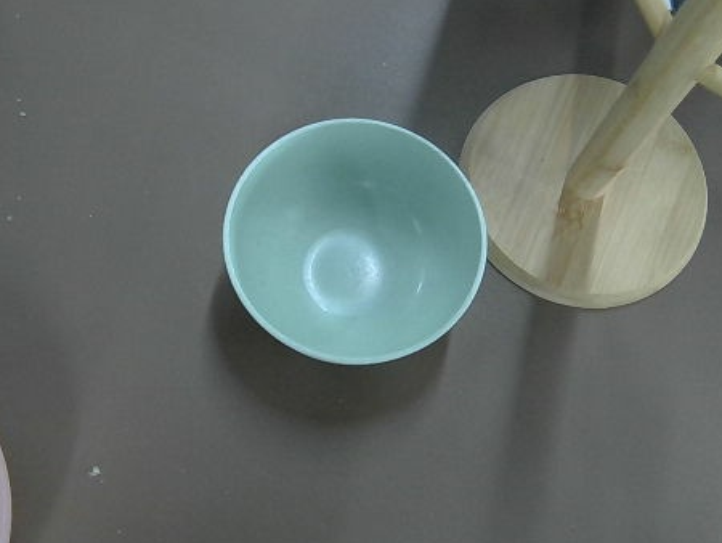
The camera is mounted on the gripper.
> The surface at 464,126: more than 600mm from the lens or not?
No
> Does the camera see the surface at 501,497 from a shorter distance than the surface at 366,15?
Yes
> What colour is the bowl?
Light green
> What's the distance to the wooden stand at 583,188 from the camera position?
432mm
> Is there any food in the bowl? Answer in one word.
No
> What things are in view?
A bowl, a wooden stand, and part of a pink object
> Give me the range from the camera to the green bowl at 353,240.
428mm
